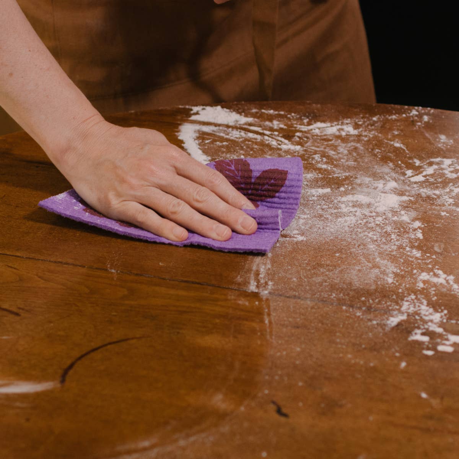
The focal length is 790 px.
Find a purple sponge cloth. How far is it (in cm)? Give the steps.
Pixel: (246, 178)
Edge pixels: (40, 205), (299, 196)
Apparent size = sqrt((299 - 40)^2 + (205 - 196)^2) = 259 px
Actual size: about 19.5 cm
Distance = focal length * actual size / apparent size = 790 * 19.5 / 259 = 59.5 cm
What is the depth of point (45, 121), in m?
0.615
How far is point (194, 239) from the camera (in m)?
0.553
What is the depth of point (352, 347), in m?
0.457
